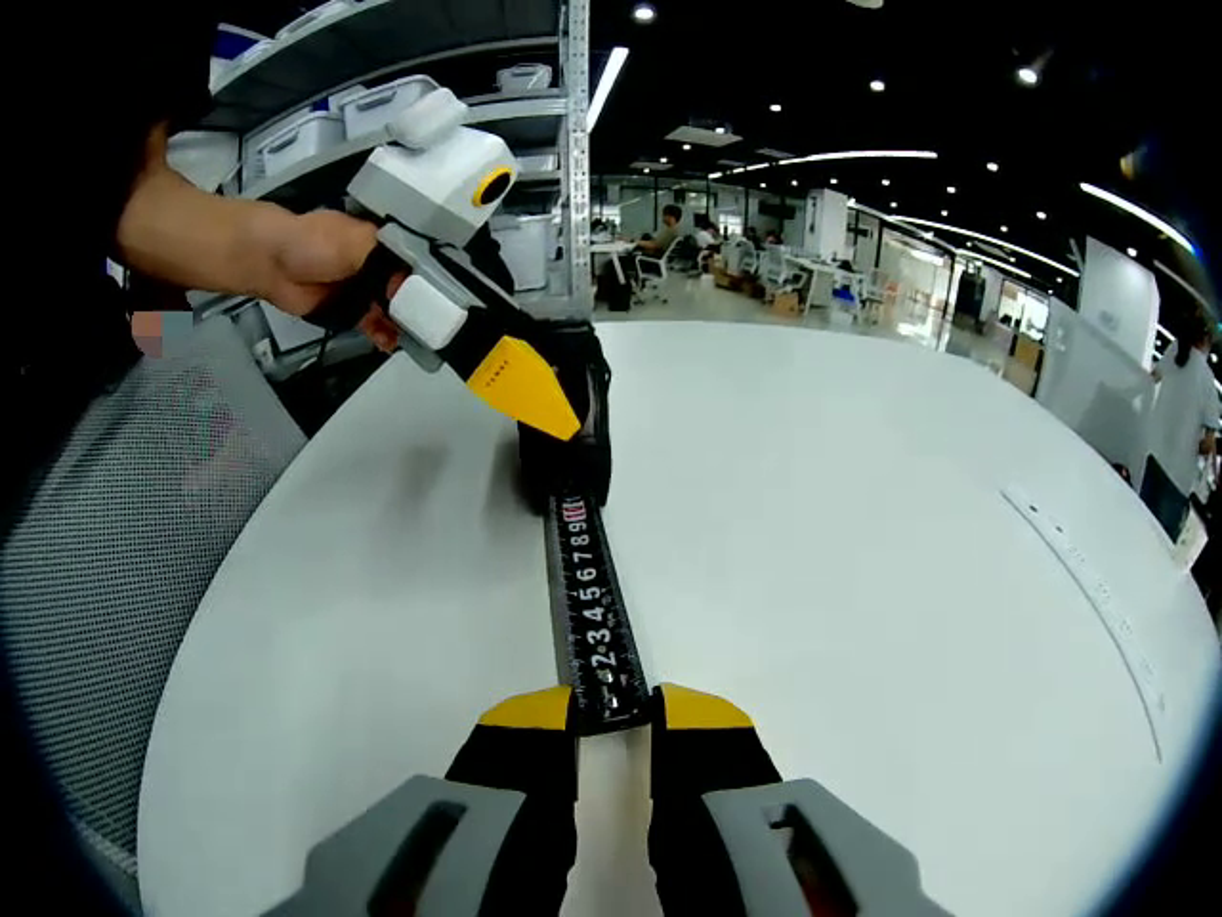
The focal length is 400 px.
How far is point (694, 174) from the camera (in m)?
4.562
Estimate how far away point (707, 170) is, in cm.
449.5
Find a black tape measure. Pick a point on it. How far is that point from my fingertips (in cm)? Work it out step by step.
Where the fingertips would meet: pixel (628, 671), depth ≈ 12.5 cm
Black tape measure: pixel (587, 600), depth ≈ 14.2 cm
Ahead = object depth − fingertip depth = 14.2 − 12.5 = 1.7 cm
Right of the fingertips ≈ -1.5 cm
Down from the fingertips ≈ -2.1 cm
Straight-line distance = √(ahead² + right² + down²) = √(1.7² + (-1.5)² + (-2.1)²) = 3.1 cm
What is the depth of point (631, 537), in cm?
19.2
